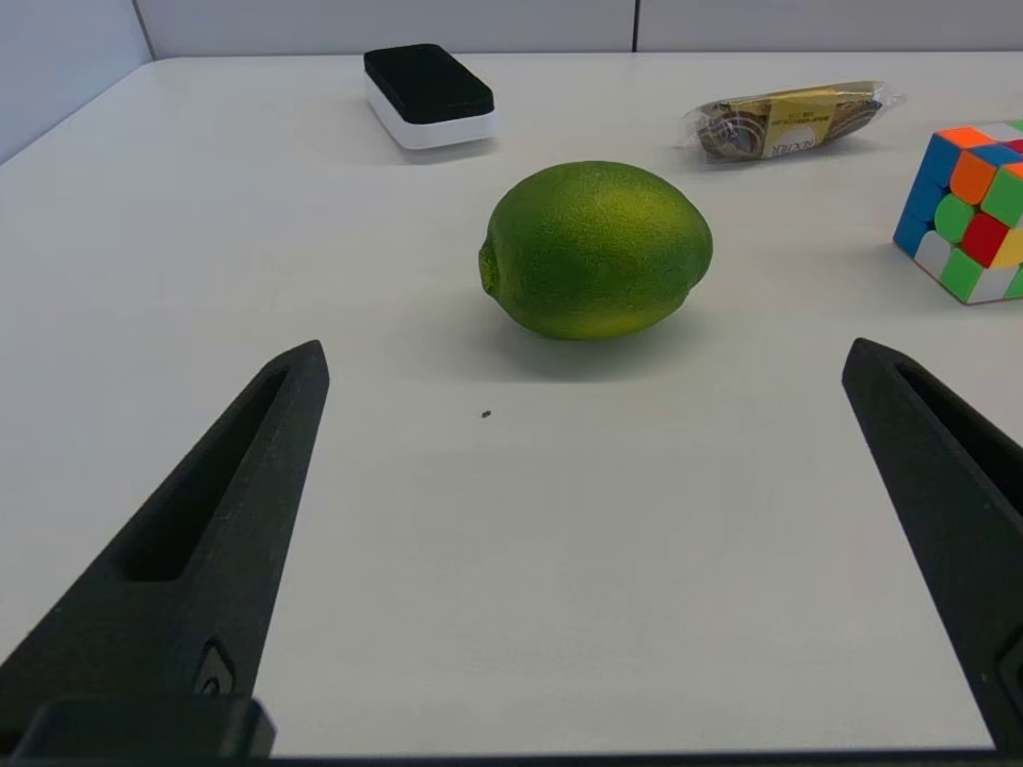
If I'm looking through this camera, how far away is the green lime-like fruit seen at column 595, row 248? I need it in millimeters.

236 millimeters

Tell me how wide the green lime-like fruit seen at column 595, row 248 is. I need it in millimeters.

86 millimeters

